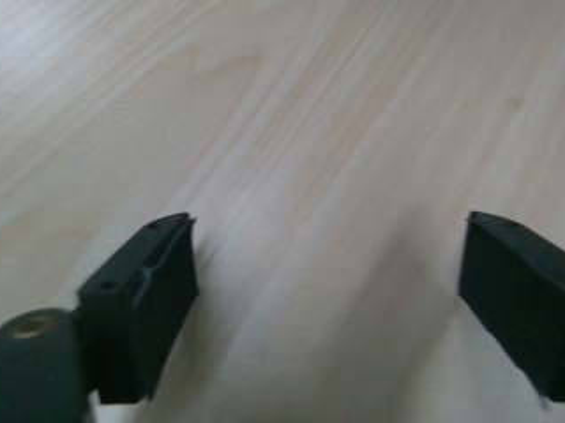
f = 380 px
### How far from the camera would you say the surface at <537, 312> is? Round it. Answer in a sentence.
It's about 3 inches away.

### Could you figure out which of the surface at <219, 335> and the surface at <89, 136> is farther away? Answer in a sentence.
My answer is the surface at <89, 136>.

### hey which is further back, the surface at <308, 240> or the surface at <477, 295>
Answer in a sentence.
It's the surface at <308, 240>.

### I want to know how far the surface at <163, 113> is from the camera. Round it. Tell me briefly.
Looks like 5 inches.

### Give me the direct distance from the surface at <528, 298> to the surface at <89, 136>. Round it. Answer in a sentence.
My estimate is 5 inches.

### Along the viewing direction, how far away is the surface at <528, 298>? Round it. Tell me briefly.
Estimated at 3 inches.

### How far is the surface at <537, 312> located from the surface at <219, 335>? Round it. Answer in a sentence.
I'd say 3 inches.

